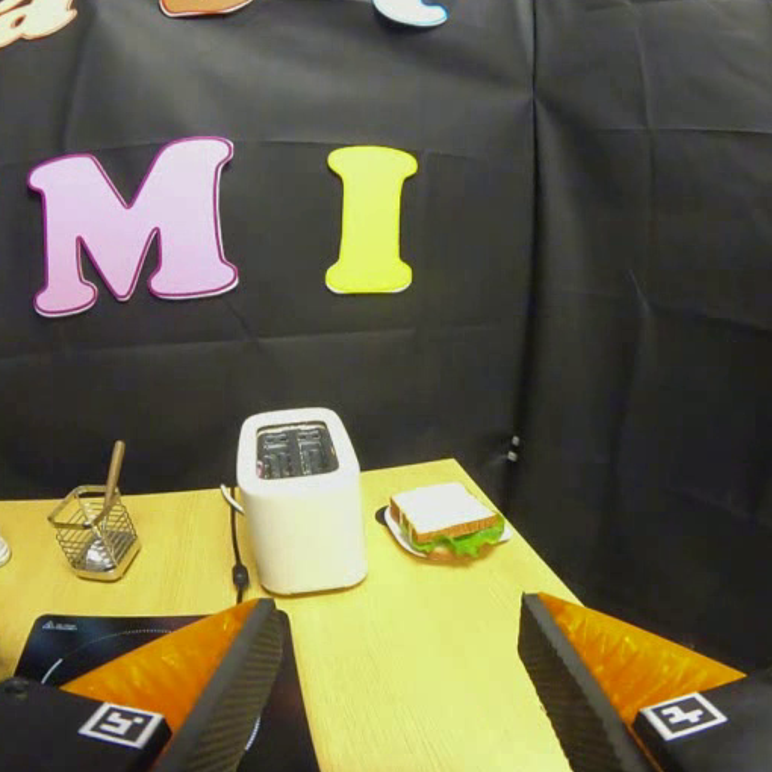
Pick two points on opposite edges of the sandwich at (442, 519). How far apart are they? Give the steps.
Real size: about 12.9 cm
Edge pixels: (397, 522), (502, 517)
Size in pixels = sqrt((502 - 397)^2 + (522 - 517)^2) = 105 px
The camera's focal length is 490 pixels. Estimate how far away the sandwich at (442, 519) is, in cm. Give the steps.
Depth = focal length * real size / size in pixels = 490 * 12.9 / 105 = 60.2 cm
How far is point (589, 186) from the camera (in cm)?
91.7
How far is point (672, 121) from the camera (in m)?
0.701
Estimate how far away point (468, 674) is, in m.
0.387
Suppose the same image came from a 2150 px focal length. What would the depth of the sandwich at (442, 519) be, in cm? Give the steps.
Depth = focal length * real size / size in pixels = 2150 * 12.9 / 105 = 264.1 cm
